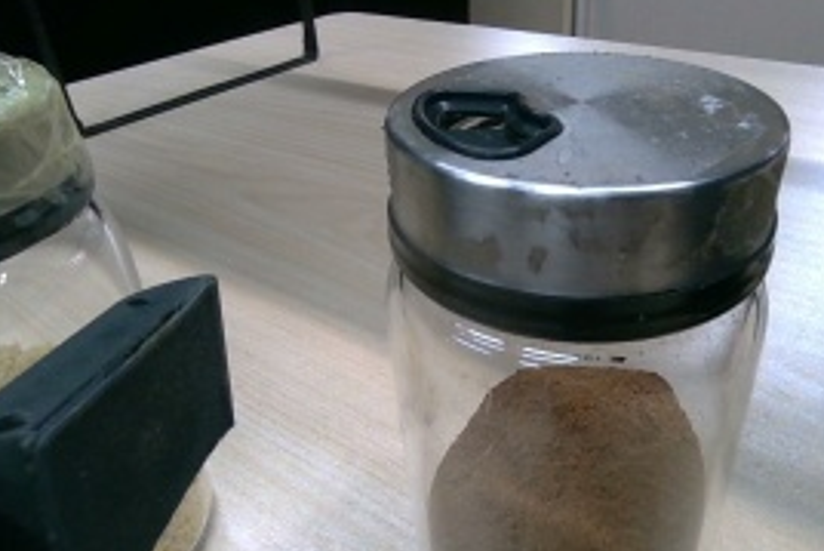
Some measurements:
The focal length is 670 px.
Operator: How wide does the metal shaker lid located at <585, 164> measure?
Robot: It's about 4.8 cm across.
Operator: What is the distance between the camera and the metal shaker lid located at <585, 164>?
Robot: I'd estimate 7.7 cm.
